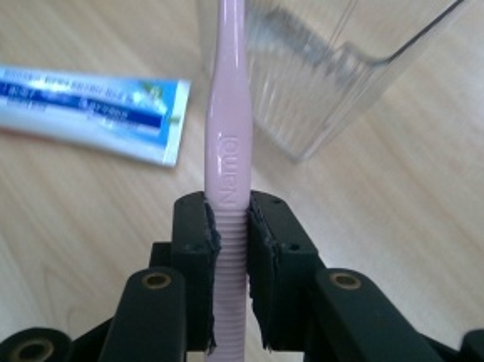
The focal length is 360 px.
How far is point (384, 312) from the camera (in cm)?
6.2
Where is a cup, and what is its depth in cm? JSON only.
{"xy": [319, 76], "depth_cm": 14.7}
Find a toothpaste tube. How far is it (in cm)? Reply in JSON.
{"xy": [24, 101], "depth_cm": 21.7}
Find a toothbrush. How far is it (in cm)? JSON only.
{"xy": [226, 151], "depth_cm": 9.6}
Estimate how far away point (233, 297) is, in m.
0.102
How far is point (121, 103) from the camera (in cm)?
22.6
